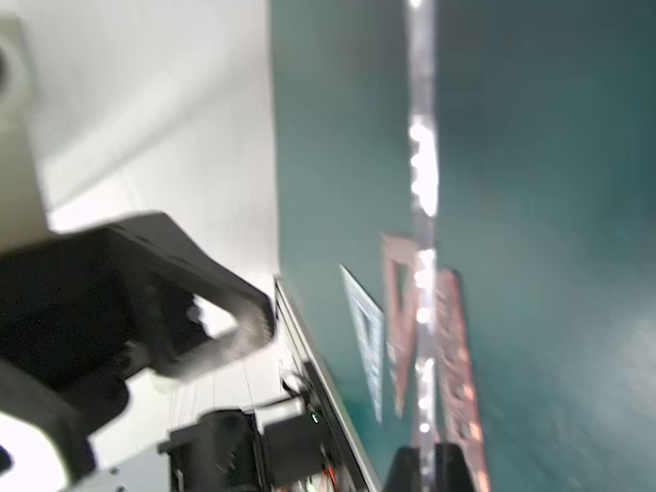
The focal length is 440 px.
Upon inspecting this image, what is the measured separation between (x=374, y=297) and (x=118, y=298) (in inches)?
7.02

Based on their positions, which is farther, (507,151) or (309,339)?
(309,339)

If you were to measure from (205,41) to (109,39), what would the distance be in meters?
0.10

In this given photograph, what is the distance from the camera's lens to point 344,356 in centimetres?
39.5

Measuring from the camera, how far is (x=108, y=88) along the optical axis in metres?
0.59

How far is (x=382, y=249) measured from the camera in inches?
11.64

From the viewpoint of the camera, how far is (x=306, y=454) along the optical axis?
0.45 m

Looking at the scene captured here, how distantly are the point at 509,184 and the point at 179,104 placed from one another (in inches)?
20.96

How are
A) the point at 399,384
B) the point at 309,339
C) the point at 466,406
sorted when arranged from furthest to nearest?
the point at 309,339 → the point at 399,384 → the point at 466,406

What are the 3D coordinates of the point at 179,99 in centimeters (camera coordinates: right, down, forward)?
(-18.4, -17.8, 60.9)

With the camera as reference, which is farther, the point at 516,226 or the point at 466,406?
the point at 466,406

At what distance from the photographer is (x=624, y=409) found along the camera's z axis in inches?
5.03

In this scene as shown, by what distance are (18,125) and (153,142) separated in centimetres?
49.4

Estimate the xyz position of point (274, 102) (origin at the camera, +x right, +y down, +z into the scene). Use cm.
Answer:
(-6.2, -17.2, 58.2)

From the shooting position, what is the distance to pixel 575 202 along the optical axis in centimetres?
13.9

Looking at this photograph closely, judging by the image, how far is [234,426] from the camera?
44.9 centimetres

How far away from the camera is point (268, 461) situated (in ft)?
1.47

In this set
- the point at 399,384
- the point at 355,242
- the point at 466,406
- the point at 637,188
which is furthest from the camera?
the point at 355,242

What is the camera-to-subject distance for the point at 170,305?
171 millimetres

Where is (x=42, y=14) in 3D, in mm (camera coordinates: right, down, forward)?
(-311, -244, 555)

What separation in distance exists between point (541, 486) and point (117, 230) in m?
0.18

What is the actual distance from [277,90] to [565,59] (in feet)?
1.50

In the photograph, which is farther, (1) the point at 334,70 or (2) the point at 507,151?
(1) the point at 334,70
